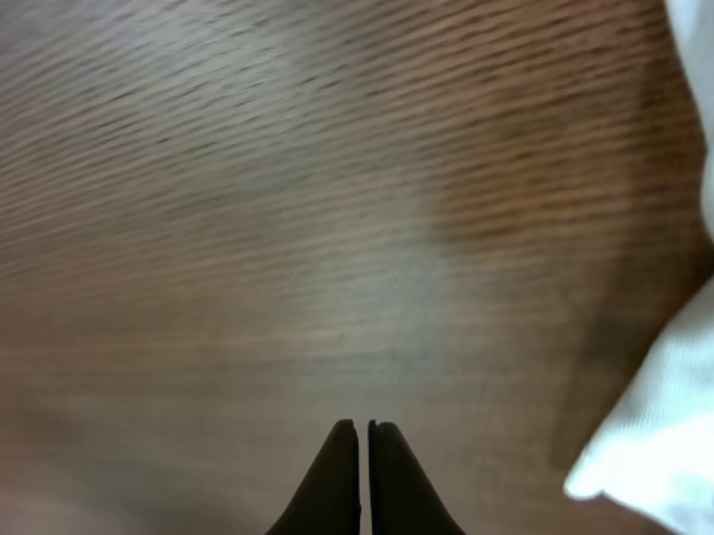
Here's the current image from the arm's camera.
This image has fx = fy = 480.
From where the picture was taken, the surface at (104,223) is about 143 millimeters away.
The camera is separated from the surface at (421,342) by 127 millimeters.
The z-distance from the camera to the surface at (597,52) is 75 millimeters.
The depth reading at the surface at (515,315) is 111 millimeters.
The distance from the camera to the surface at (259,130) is 105 millimeters.
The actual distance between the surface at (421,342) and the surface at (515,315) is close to 27 millimeters.
